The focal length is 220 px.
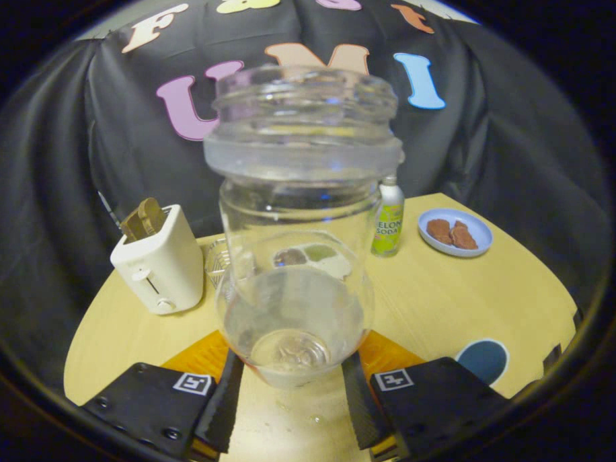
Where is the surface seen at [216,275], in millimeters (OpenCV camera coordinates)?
(-138, 77, 309)

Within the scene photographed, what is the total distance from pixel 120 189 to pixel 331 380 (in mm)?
888

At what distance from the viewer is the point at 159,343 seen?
0.271 m

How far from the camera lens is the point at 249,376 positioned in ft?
0.751

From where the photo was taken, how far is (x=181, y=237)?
0.362 metres

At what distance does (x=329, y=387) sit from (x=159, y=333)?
0.313 m

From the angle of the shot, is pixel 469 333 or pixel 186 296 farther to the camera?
pixel 186 296

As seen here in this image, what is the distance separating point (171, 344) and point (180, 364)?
0.302 meters

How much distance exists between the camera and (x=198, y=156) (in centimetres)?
61.2

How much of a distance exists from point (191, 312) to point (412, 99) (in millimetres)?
1025

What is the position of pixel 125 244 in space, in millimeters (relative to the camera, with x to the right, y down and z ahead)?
(-322, 25, 291)

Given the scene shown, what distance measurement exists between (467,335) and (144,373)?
0.389 metres

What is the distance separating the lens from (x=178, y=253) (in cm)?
32.3

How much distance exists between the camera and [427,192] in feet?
2.736

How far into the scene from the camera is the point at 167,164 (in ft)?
1.951

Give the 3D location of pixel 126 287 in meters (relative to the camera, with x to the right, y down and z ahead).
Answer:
(-0.476, 0.169, 0.417)

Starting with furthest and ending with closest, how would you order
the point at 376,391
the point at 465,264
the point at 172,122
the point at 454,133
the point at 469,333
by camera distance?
the point at 454,133 > the point at 172,122 > the point at 465,264 > the point at 469,333 > the point at 376,391

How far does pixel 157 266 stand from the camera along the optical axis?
272 millimetres

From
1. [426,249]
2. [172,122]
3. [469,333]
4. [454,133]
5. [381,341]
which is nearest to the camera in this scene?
[381,341]

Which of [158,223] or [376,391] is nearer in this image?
[376,391]

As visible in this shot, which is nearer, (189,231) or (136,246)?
(136,246)

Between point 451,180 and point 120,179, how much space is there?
1.331 meters

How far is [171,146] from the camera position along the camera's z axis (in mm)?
569
